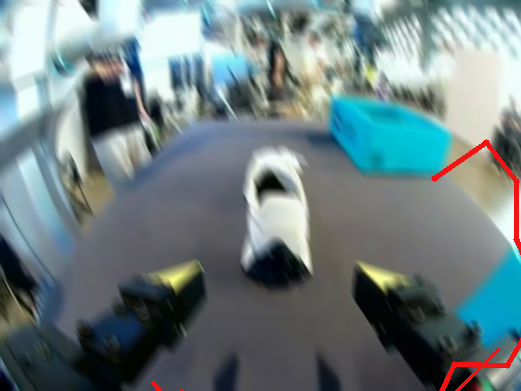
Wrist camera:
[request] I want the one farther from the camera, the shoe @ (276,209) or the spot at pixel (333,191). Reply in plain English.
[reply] Between the shoe @ (276,209) and the spot at pixel (333,191), the object deeper in the scene is the spot at pixel (333,191).
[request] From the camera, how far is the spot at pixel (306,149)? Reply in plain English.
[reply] Along the camera's viewing axis, the spot at pixel (306,149) is 63.3 centimeters out.
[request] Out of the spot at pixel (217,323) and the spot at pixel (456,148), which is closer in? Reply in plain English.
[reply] Of the spot at pixel (217,323) and the spot at pixel (456,148), the one in front from the camera's view is the spot at pixel (217,323).
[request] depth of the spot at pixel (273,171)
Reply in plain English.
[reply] Measured from the camera, the spot at pixel (273,171) is 28.8 centimeters away.
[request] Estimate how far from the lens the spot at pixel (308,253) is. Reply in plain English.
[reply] The depth of the spot at pixel (308,253) is 28.3 centimeters.
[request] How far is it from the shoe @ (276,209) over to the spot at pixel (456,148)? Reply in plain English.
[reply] distance from the shoe @ (276,209) to the spot at pixel (456,148) is roughly 495.2 centimeters
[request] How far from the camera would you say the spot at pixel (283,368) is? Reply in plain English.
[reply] In this image, the depth of the spot at pixel (283,368) is roughly 16.5 centimeters.
